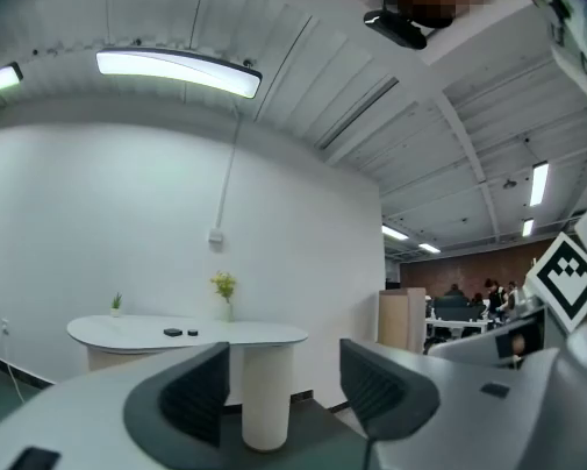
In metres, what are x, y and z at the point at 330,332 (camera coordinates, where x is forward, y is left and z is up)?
(1.457, -0.355, -0.894)

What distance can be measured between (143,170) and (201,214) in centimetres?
59.0

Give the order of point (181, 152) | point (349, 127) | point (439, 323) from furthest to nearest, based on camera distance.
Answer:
point (439, 323) > point (349, 127) > point (181, 152)

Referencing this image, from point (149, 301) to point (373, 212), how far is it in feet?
8.255

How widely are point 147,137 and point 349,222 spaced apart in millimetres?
2098

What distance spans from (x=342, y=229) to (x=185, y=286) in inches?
60.86

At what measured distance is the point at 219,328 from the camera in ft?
2.704

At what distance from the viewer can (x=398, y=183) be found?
254.8 cm

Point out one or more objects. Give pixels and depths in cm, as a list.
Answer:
- table (187, 335): 61.7 cm

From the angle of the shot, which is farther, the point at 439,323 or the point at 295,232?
the point at 439,323

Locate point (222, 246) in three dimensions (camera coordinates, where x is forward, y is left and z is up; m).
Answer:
(1.209, 0.512, -0.073)

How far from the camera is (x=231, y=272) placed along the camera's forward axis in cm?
118.7

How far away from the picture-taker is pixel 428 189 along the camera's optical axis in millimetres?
2526

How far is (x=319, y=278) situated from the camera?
1542 millimetres

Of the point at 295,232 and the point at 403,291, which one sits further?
the point at 295,232

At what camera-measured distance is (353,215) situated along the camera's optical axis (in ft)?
6.591

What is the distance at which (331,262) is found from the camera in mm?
1661

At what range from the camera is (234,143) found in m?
1.484
